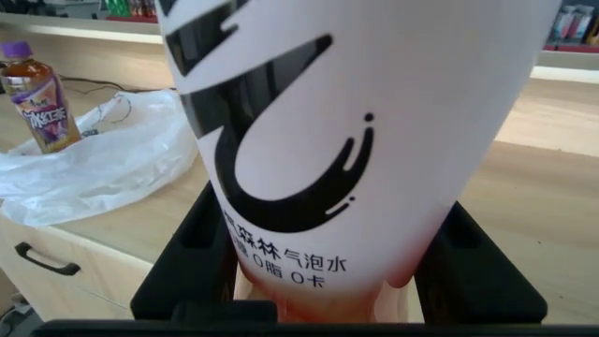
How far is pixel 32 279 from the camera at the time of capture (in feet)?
1.921

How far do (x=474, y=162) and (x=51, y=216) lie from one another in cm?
52.2

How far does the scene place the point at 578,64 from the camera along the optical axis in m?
0.400

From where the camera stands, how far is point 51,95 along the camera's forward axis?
0.437 meters

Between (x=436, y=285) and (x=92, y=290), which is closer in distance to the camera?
(x=436, y=285)

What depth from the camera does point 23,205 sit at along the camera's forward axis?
1.376 feet

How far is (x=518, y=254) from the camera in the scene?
0.389 metres

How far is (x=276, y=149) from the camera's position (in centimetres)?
5.5

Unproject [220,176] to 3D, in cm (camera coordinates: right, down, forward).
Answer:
(-1.7, 0.1, 6.6)

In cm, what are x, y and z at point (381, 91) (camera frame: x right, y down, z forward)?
(1.3, -1.2, 4.6)

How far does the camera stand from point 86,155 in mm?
412

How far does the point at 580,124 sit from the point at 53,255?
0.938 m

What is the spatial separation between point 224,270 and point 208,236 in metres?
0.013

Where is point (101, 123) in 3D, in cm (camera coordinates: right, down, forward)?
(-36.9, -8.8, 57.1)

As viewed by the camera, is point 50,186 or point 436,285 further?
point 50,186

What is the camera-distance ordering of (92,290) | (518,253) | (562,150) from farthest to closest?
(562,150) → (92,290) → (518,253)

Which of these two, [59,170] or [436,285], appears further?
[59,170]

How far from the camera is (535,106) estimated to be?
0.566 meters

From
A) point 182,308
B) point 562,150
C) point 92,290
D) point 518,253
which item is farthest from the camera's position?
point 562,150

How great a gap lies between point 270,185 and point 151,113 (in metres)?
0.613

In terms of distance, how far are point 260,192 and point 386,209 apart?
26 mm

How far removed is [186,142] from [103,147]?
0.116m

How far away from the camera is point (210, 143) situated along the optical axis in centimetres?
6.2
